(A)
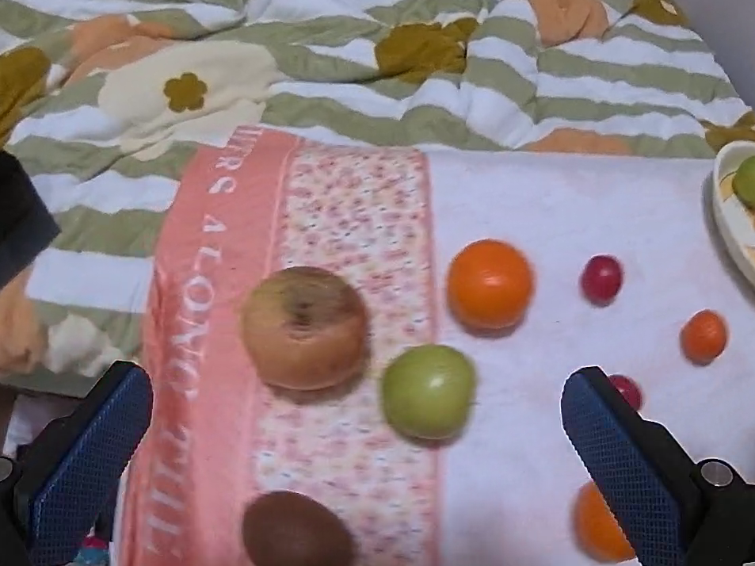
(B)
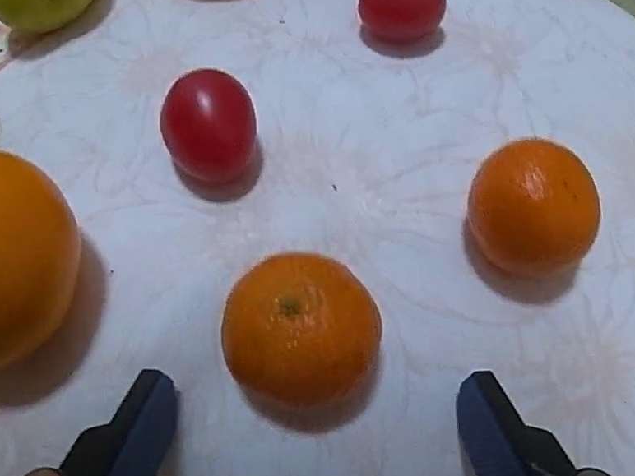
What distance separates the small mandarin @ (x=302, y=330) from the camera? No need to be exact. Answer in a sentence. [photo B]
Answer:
The small mandarin @ (x=302, y=330) has a depth from the camera of 10 centimeters.
